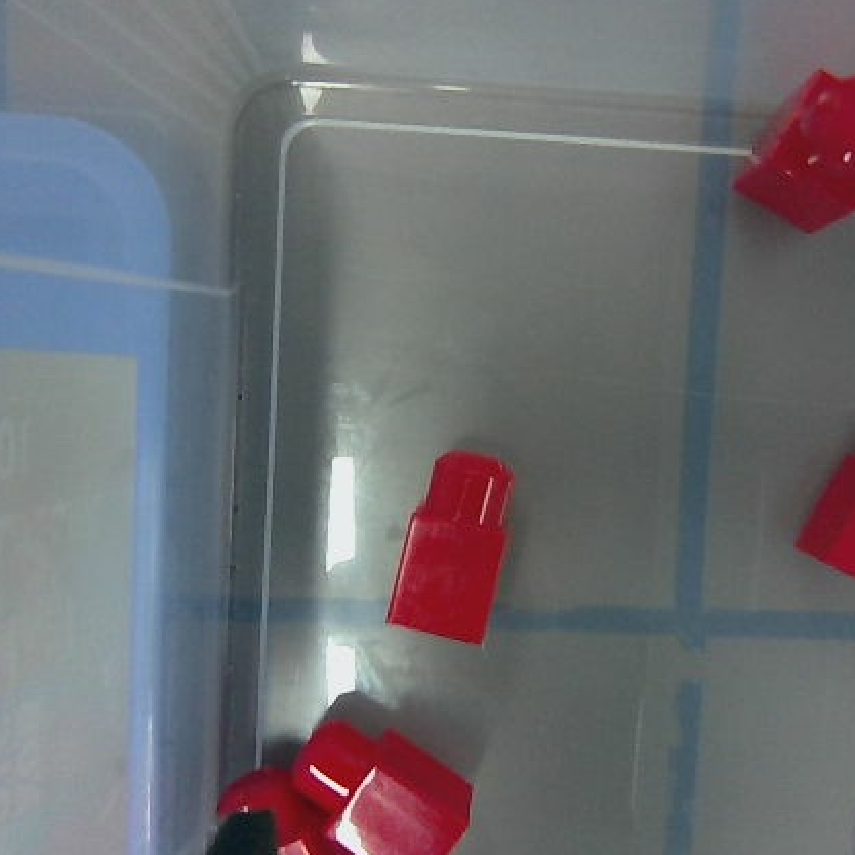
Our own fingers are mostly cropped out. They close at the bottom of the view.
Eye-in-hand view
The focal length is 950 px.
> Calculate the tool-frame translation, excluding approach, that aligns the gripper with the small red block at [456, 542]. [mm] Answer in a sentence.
It's 23 millimetres left and 25 millimetres up in the gripper's frame.
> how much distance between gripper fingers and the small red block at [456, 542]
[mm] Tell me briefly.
About 141 millimetres.
